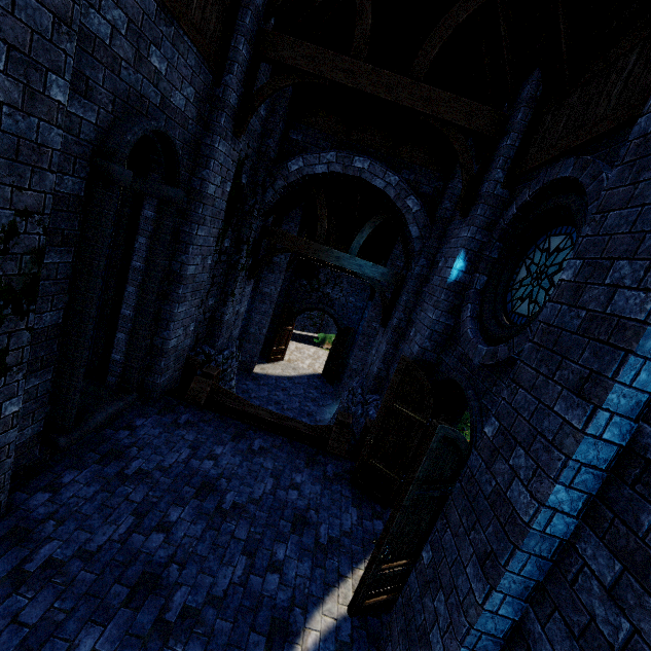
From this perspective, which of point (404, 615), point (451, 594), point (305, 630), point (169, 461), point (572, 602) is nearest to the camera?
point (572, 602)

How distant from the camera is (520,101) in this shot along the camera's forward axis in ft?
17.0

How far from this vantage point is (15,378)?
3.25 metres

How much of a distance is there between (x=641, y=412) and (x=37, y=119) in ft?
15.7

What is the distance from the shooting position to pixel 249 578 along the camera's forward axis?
3.95 m

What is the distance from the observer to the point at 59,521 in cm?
384

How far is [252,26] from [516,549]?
24.3ft

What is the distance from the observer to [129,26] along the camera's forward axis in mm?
3437

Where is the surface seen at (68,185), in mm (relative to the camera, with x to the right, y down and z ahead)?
(-2657, -1448, 3400)

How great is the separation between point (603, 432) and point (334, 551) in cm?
401

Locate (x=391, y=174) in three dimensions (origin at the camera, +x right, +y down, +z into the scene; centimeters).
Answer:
(165, -379, 822)

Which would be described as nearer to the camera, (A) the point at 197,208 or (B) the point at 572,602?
(B) the point at 572,602

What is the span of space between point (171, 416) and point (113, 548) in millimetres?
2753

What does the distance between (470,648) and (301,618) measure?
2061 mm

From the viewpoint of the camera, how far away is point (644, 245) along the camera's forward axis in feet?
6.77

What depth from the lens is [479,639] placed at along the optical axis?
2435 mm

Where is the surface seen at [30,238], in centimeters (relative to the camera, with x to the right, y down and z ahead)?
(-259, -77, 289)

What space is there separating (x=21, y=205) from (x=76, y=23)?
153 centimetres

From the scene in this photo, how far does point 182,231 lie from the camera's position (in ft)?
19.1

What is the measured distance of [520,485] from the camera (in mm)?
2388

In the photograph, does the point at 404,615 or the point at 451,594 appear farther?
the point at 404,615

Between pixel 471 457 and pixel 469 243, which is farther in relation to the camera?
pixel 469 243

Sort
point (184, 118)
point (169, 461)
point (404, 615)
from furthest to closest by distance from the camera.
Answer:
point (169, 461)
point (184, 118)
point (404, 615)
